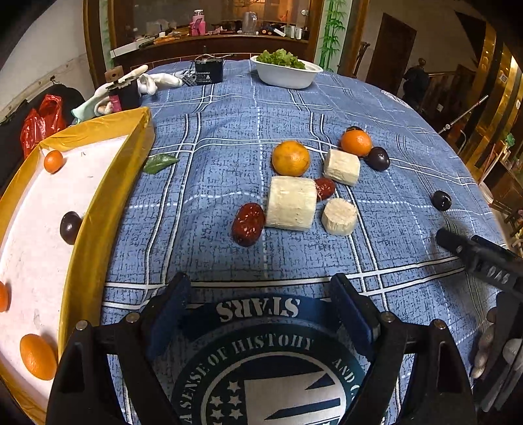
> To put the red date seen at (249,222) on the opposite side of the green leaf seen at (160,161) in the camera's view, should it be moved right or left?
left
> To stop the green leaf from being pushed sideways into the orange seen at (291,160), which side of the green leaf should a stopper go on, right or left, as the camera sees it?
right
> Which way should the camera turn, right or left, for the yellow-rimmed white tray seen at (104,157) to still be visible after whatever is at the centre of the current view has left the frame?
left
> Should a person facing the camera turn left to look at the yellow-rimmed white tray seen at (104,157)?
no
